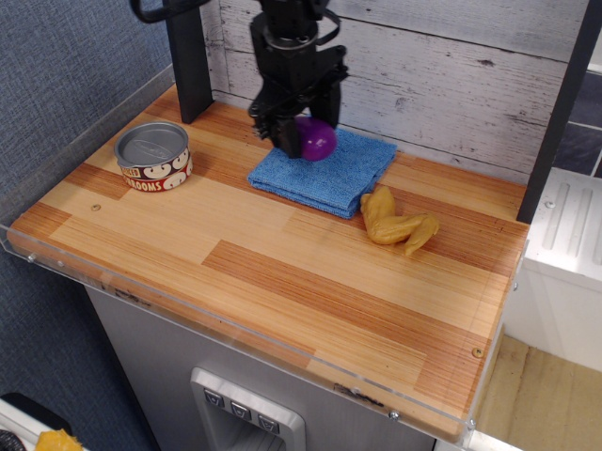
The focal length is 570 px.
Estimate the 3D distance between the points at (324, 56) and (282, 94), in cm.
5.4
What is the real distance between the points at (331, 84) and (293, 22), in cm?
8.3
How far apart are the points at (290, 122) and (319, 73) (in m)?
0.046
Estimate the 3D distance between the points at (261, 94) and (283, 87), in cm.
1.9
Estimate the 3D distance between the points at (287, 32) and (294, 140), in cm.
9.5
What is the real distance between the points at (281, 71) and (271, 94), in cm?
1.9
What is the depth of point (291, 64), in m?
0.426
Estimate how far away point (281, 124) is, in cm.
45.3
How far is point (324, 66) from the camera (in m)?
0.463
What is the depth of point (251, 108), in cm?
44.2
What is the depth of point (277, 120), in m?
0.452
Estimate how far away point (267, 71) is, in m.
0.458
